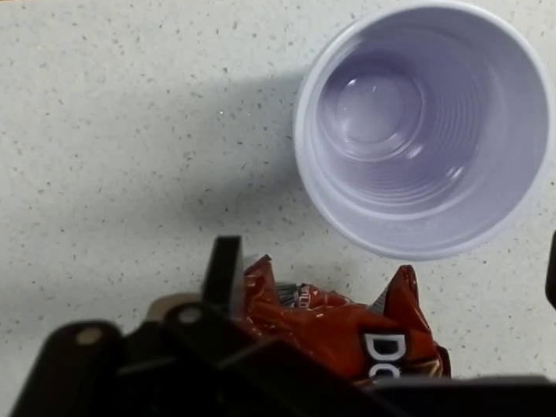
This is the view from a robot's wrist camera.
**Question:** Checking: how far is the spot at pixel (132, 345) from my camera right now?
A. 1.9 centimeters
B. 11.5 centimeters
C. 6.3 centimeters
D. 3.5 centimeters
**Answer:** B.

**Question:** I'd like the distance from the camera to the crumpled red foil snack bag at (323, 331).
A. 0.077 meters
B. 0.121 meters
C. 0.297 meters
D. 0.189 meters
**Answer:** C.

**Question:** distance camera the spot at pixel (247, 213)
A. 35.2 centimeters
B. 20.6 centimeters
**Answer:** A.

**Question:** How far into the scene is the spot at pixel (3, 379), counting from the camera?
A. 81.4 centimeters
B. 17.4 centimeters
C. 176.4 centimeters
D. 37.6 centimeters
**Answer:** D.

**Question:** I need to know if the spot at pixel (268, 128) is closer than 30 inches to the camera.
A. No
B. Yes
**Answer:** B.

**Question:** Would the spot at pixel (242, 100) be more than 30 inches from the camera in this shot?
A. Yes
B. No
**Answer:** B.

